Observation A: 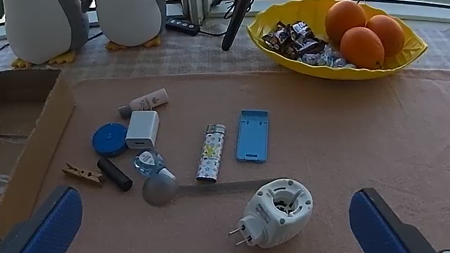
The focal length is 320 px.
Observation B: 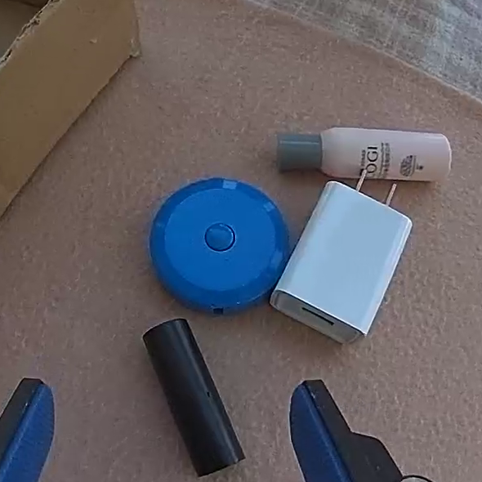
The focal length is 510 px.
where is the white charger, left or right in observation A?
left
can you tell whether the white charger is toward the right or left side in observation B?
right
